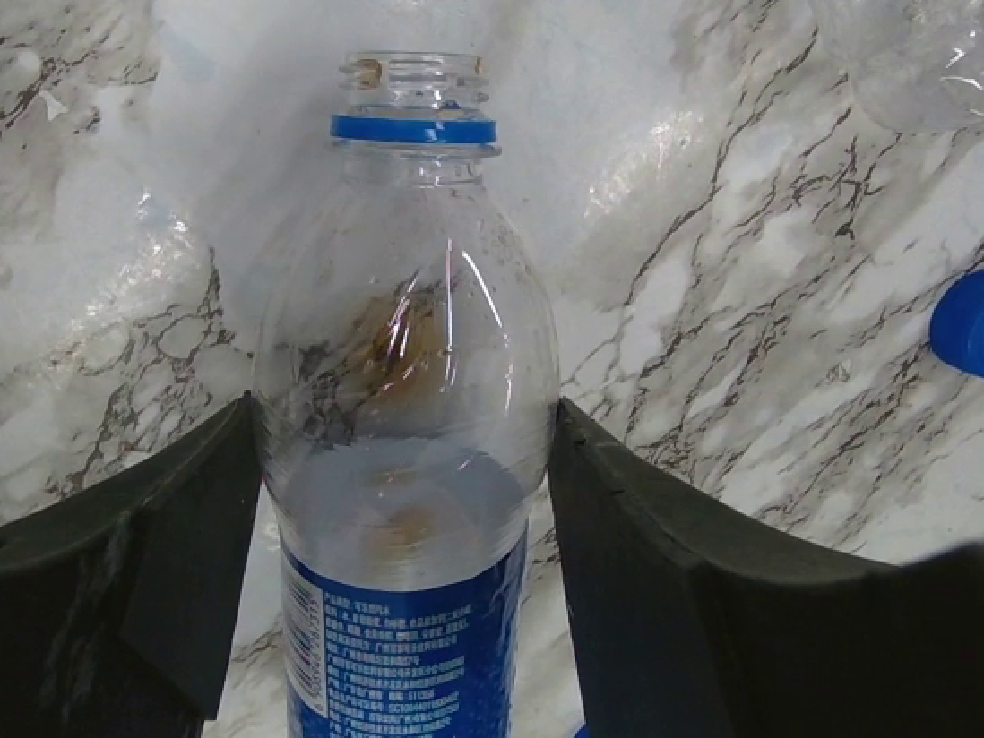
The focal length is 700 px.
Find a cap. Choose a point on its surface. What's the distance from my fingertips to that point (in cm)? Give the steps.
Where the fingertips would meet: pixel (406, 416), depth: about 14.9 cm
Cap: pixel (966, 326), depth: about 19.1 cm
Ahead = object depth - fingertip depth = 19.1 - 14.9 = 4.2 cm
Right of the fingertips: about 15.2 cm
Down from the fingertips: about -1.9 cm
Straight-line distance = sqrt(ahead^2 + right^2 + down^2) = sqrt(4.2^2 + 15.2^2 + (-1.9)^2) = 15.9 cm
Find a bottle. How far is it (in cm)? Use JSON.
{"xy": [409, 377], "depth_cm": 12.3}
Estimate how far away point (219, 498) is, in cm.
11.5
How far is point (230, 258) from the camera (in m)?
0.164
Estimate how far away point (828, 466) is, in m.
0.212
